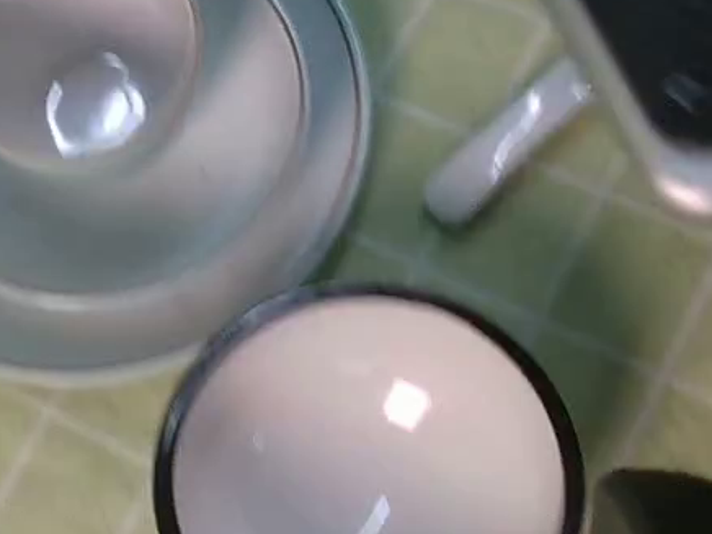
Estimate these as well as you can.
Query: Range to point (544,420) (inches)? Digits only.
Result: 16.0
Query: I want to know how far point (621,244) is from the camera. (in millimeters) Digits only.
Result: 472
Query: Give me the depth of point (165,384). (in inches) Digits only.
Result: 18.0
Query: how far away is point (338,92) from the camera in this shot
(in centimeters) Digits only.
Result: 46.6
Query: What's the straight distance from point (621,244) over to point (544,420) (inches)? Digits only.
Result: 3.4
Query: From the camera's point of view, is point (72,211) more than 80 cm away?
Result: No
